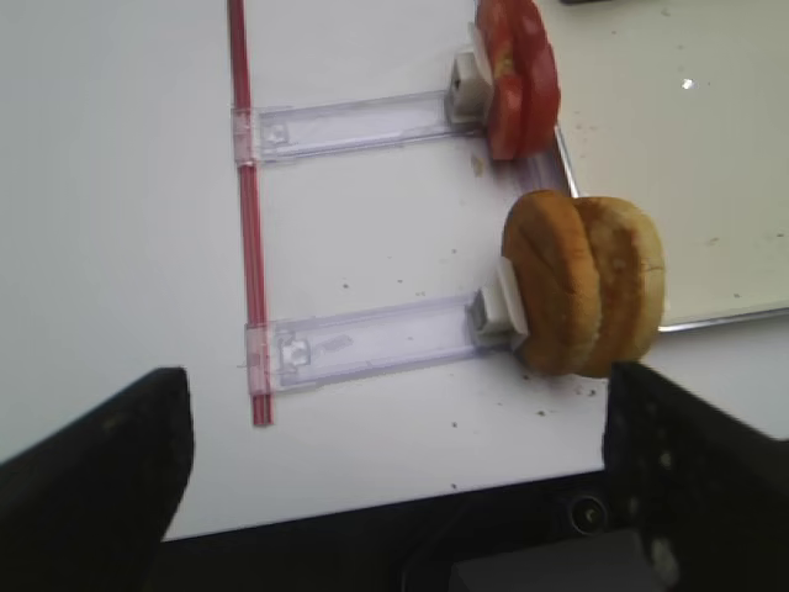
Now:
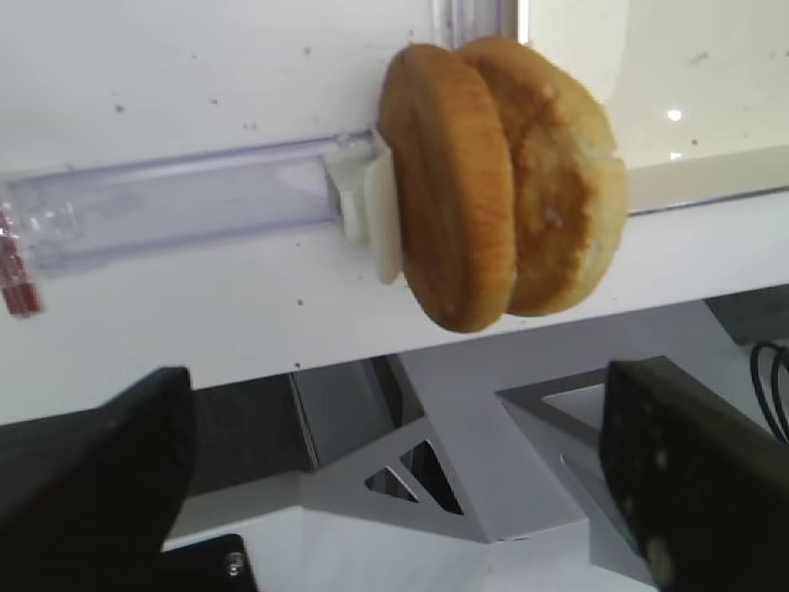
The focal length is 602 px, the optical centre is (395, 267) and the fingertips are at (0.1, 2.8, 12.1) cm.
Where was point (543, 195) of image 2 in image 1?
[609, 254]
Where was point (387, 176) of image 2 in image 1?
[511, 268]
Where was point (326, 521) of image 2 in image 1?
out of view
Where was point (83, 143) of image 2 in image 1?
[323, 304]
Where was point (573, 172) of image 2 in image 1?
[621, 228]
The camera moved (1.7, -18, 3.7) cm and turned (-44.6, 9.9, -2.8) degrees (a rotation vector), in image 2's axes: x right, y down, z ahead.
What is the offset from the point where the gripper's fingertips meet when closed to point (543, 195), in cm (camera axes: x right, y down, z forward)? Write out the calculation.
Same point in image 1: (609, 254)
Lens distortion: small
Without the rotation = (609, 254) rotated by (44.6, -9.9, 2.8) degrees = (569, -318)
Shift in y = -318 - 195 = -513 px
Pixels from centre = -318 - 267 = -585 px
Depth = (focal length * move down - pixels from centre * move ahead) / shift = (602 * (-18) - (-585) * 3.7) / (-513) = (-10836 - (-2164.5)) / (-513) = -8671.5 / (-513) = 16.9 cm
Right of the camera = (x - centre x) * depth / focal length = (543 - 395) * 16.9 / 602 = 4.2 cm
Down from the camera = (y - centre y) * depth / focal length = (195 - 267) * 16.9 / 602 = -2.0 cm
Offset = (right, down, depth) - fingertips = (4.2, -2.0, 16.9) - (0.1, 2.8, 12.1) = (4.1, -4.8, 4.8) cm
Between the fingers? no
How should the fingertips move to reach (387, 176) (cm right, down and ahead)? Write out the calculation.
Same point in image 1: (511, 268)
Lens distortion: small
Without the rotation = (511, 268) rotated by (44.6, -9.9, 2.8) degrees = (438, -312)
Shift in y = -312 - 176 = -488 px
Pixels from centre = -312 - 267 = -579 px
Depth = (focal length * move down - pixels from centre * move ahead) / shift = (602 * (-18) - (-579) * 3.7) / (-488) = (-10836 - (-2142.3)) / (-488) = -8693.7 / (-488) = 17.8 cm
Right of the camera = (x - centre x) * depth / focal length = (387 - 395) * 17.8 / 602 = -0.2 cm
Down from the camera = (y - centre y) * depth / focal length = (176 - 267) * 17.8 / 602 = -2.7 cm
Offset = (right, down, depth) - fingertips = (-0.2, -2.7, 17.8) - (0.1, 2.8, 12.1) = (-0.3, -5.5, 5.7) cm
Between the fingers? no
